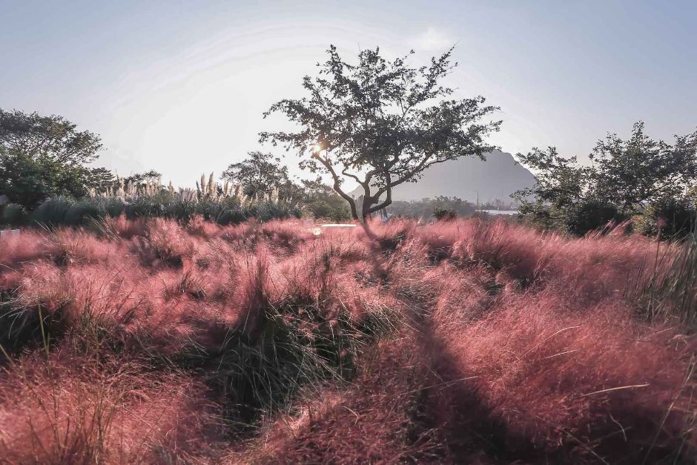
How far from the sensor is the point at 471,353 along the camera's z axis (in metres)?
1.86

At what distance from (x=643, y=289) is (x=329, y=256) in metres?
2.48

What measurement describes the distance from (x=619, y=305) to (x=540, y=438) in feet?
3.70

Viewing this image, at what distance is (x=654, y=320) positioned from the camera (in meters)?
2.12

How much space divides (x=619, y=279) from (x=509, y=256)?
1312 millimetres

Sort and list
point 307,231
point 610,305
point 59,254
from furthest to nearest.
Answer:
point 307,231
point 59,254
point 610,305

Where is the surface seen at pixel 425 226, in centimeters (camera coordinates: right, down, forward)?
(146, -11, 732)

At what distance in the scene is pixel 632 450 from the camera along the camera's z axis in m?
1.44

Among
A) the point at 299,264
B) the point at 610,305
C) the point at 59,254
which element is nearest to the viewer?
the point at 610,305

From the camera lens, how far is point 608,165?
56.1ft

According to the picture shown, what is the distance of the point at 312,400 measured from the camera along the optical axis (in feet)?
6.06

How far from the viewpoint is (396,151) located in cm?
1633

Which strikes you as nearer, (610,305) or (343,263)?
(610,305)

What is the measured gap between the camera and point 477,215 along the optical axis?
8477 millimetres

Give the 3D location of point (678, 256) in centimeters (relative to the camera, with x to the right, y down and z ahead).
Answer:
(214, 16, 249)

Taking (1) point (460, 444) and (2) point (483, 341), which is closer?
(1) point (460, 444)

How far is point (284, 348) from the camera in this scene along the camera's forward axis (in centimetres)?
245

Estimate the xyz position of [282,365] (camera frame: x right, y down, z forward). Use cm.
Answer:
(-42, 85, 246)

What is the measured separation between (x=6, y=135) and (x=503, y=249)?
1517 inches

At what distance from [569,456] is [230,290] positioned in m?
2.32

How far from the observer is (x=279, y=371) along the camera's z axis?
7.40ft

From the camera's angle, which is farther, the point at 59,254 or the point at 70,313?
the point at 59,254

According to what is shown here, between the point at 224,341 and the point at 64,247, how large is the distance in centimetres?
291
